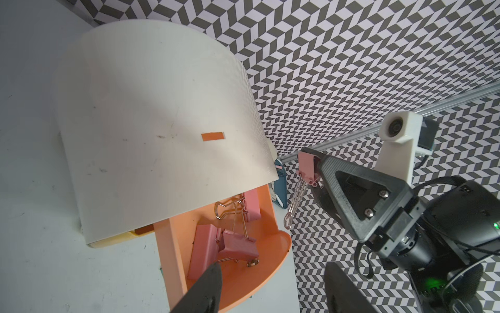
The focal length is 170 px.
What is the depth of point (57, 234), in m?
0.228
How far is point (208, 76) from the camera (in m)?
0.180
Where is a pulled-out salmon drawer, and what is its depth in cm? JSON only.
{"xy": [243, 279], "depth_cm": 19.9}
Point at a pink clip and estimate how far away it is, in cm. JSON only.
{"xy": [308, 160], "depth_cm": 19.1}
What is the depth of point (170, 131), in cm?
15.2
